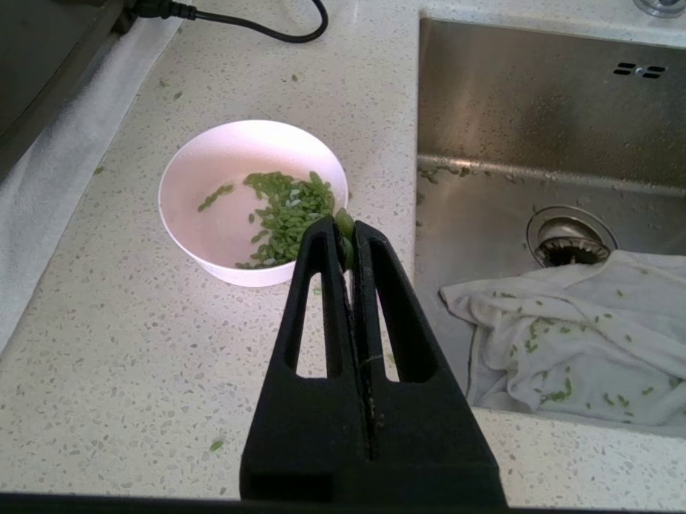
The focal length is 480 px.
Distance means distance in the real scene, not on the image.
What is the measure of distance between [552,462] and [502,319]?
0.251m

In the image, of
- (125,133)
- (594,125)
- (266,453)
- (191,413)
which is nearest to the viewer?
(266,453)

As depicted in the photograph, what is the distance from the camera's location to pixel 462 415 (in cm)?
7.8

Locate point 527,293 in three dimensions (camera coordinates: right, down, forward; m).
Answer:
(0.194, 0.039, 0.527)

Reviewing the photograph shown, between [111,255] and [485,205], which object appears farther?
[485,205]

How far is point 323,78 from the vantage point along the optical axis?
0.417 m

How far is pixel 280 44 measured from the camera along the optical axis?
0.437 m

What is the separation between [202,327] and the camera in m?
0.290

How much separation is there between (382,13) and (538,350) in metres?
0.367

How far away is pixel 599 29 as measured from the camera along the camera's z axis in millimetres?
505

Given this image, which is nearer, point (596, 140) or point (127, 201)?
point (127, 201)

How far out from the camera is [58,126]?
34.6 centimetres

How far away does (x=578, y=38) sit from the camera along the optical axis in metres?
0.512

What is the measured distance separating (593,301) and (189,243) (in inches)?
17.38

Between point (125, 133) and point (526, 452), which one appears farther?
point (125, 133)

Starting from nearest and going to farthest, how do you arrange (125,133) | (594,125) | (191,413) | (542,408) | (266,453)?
(266,453) → (191,413) → (125,133) → (542,408) → (594,125)

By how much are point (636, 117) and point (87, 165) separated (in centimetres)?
58.6

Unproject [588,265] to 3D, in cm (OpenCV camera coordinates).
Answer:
(27.5, 0.9, 56.4)

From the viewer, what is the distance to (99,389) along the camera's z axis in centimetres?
26.5

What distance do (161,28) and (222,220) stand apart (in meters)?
0.223

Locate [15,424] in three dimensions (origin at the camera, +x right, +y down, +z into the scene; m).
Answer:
(-0.184, 0.094, 0.250)

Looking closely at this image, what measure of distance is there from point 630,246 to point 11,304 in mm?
642

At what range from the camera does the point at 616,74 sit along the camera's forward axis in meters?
0.539
